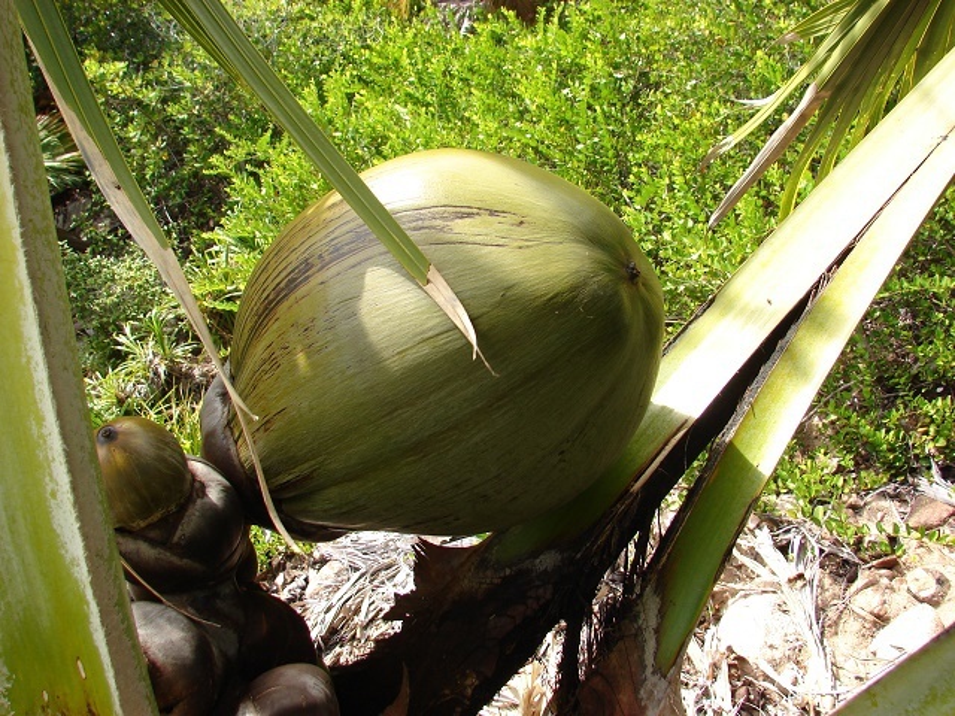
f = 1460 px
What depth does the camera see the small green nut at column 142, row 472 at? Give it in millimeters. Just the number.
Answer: 1240
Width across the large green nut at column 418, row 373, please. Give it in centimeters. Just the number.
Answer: 31.6
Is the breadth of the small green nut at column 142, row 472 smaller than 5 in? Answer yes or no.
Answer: yes
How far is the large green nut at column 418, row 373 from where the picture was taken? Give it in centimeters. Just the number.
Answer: 117.6
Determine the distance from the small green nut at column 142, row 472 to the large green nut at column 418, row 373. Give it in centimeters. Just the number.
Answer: 26.0
